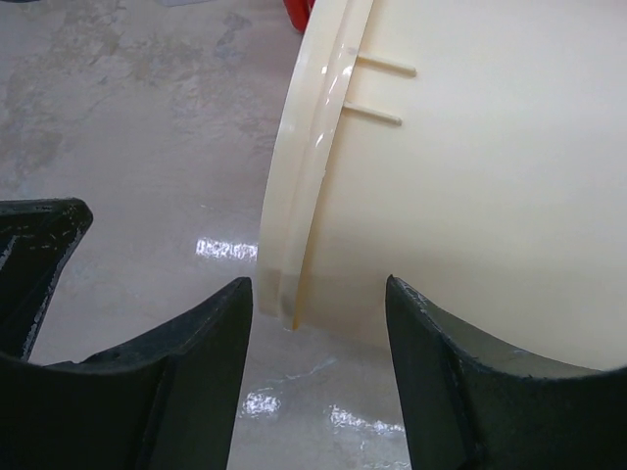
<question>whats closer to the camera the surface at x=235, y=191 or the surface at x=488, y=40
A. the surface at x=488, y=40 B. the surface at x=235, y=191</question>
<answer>A</answer>
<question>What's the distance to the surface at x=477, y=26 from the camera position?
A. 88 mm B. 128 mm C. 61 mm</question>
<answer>B</answer>
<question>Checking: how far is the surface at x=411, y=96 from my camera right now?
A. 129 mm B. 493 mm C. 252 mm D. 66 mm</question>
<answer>A</answer>
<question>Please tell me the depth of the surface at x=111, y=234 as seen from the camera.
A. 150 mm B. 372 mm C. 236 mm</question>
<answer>B</answer>
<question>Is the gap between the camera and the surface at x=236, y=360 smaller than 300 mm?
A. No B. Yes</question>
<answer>B</answer>
